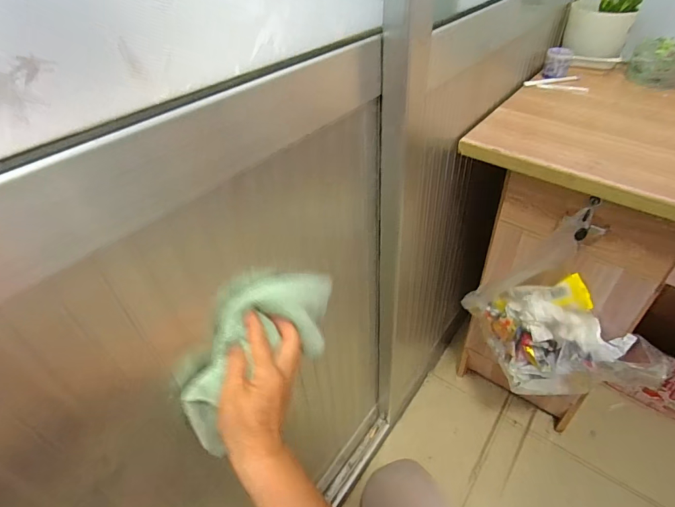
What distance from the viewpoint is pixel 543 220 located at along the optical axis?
2.095ft

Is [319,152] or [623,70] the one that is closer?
[319,152]

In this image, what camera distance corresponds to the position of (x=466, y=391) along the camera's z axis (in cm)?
102.6

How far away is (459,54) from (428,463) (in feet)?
2.987

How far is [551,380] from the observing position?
0.711 metres

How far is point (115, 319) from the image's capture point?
333 millimetres

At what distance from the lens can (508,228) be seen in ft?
2.309

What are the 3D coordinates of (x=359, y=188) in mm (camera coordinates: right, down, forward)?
(31, -86, 525)

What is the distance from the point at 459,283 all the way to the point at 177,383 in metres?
0.807

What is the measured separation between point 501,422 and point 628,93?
826 mm

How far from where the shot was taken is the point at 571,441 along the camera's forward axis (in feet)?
3.246

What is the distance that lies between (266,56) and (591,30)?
875mm

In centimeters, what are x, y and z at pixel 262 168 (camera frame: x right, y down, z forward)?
(-6.9, -8.0, 38.2)

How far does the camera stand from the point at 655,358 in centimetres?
59.6

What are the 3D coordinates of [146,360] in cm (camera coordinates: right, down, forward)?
(-16.5, 9.3, 36.7)

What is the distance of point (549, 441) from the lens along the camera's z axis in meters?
0.950

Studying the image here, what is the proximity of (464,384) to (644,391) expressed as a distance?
1.539 feet

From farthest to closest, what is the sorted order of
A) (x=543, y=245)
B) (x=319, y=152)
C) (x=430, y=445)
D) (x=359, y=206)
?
(x=430, y=445)
(x=543, y=245)
(x=359, y=206)
(x=319, y=152)

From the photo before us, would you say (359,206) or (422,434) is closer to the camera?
(359,206)

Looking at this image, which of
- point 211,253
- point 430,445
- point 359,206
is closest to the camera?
point 211,253

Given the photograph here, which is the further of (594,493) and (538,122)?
(594,493)

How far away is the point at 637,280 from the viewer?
59.3 centimetres

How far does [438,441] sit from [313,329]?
71.5cm
